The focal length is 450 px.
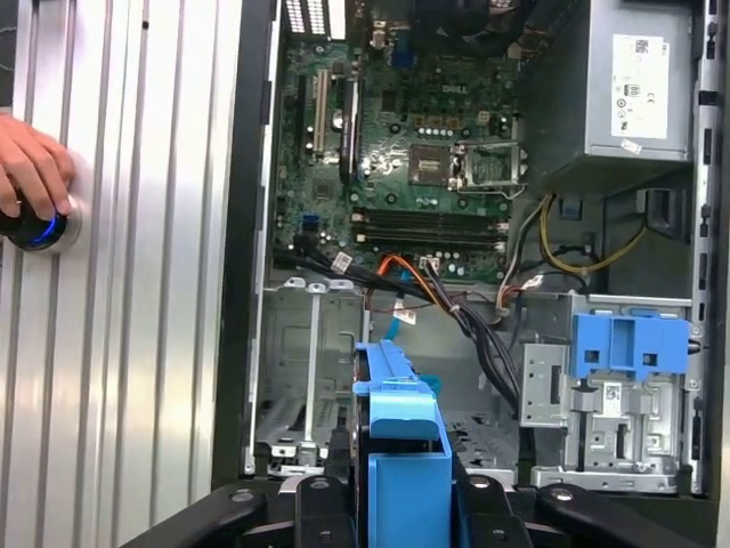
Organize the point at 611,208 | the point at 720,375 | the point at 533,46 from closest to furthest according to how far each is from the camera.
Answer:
the point at 720,375 < the point at 533,46 < the point at 611,208

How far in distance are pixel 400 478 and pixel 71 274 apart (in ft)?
1.620

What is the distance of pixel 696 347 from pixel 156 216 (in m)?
0.505

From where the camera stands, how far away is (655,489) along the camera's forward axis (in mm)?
322

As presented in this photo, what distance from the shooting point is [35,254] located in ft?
1.584

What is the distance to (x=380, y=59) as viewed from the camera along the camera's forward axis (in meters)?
0.477

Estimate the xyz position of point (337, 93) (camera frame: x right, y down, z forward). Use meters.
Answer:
(-0.026, -0.194, 0.470)

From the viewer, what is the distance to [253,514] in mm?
102

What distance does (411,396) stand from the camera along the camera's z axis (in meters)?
0.129

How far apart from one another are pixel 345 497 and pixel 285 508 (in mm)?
16

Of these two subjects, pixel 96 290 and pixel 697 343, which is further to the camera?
pixel 96 290

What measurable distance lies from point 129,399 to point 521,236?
1.481 ft

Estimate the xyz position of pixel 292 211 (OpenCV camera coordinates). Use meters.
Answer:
(-0.072, -0.070, 0.470)

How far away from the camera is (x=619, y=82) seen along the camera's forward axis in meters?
0.338

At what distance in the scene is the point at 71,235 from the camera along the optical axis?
47.8 cm

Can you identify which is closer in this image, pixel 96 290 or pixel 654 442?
pixel 654 442

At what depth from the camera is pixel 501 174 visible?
0.475 meters

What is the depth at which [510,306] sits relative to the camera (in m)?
0.449

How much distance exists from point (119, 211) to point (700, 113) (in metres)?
0.538

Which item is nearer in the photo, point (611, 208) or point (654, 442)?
point (654, 442)

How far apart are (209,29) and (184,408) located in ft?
1.366

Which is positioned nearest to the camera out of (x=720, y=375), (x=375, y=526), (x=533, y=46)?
(x=375, y=526)

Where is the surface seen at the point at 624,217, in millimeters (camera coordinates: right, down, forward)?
(263, -62, 450)
